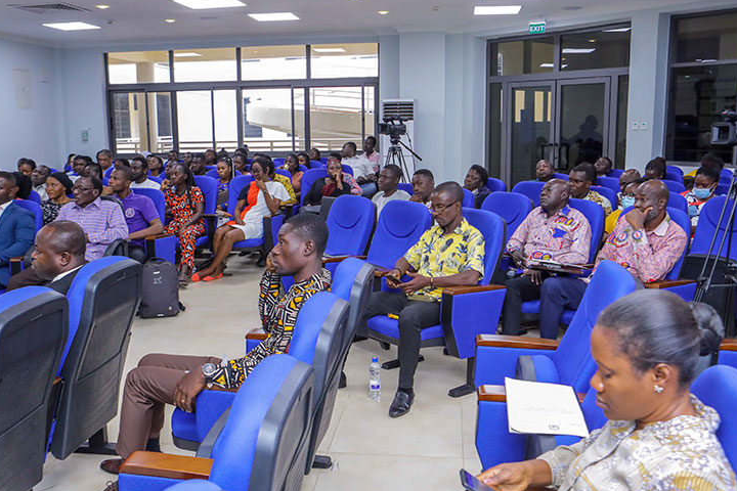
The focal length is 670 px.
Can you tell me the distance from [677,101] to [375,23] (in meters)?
4.80

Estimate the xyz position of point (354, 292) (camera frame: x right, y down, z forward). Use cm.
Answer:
(-5, 17, 246)

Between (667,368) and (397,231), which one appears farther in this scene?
(397,231)

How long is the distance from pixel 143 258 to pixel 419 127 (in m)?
7.48

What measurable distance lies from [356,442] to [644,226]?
7.16ft

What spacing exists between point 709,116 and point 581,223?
636 cm

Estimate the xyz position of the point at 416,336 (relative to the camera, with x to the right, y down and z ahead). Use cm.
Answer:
(25, 49, 361)

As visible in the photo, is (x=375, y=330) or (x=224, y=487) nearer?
(x=224, y=487)

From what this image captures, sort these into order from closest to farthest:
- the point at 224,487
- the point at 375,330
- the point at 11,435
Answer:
the point at 224,487 < the point at 11,435 < the point at 375,330

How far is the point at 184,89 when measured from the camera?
44.3 ft

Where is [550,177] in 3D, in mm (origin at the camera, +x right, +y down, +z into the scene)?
(1704, -638, 6367)

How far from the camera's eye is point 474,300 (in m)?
3.72

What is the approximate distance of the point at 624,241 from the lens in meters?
4.13

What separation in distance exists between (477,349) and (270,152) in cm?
1128

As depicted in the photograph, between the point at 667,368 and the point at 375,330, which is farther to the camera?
the point at 375,330

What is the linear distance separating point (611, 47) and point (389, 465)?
9.43 meters

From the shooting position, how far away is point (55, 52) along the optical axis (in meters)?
13.5

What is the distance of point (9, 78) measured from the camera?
12079 mm

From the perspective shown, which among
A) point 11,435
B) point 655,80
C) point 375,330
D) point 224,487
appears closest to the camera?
point 224,487

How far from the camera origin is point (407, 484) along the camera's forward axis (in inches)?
111

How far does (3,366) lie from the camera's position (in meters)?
1.92

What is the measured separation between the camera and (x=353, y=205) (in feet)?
17.1

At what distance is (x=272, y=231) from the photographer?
6.73m
